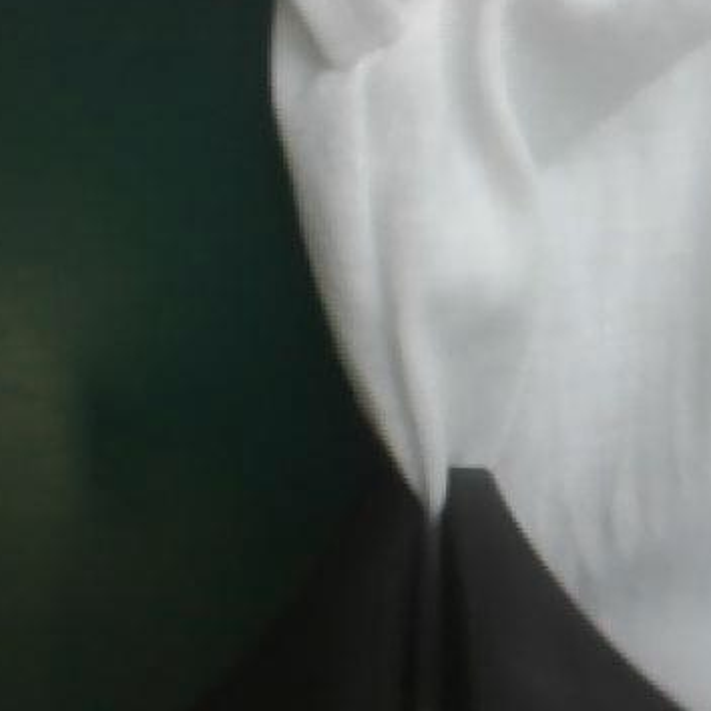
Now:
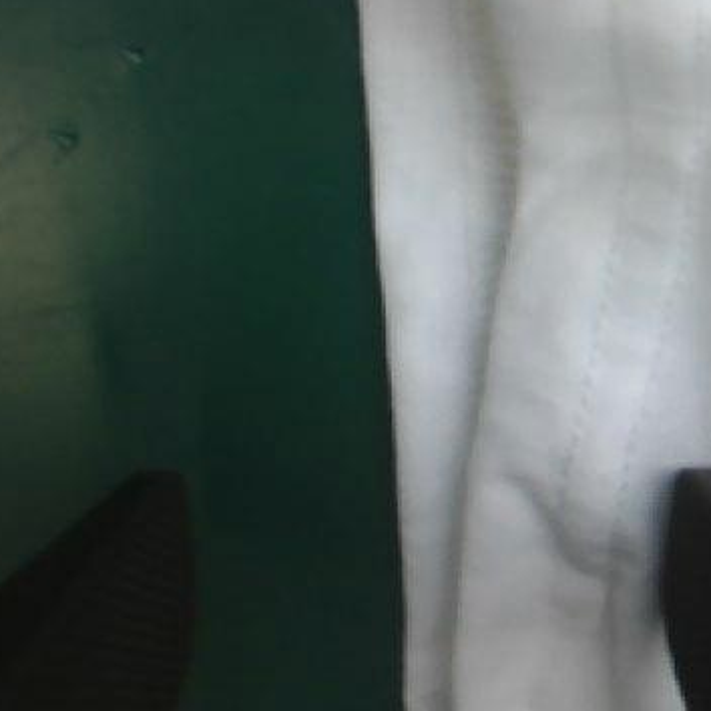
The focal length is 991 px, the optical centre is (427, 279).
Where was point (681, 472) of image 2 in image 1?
on the gripper
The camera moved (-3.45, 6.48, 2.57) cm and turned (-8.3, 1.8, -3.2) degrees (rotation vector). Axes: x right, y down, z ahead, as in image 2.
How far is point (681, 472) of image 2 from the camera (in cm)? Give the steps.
Match in image 1: it moves with the camera, so can't triangulate
Depth by eye ~ 11.6 cm
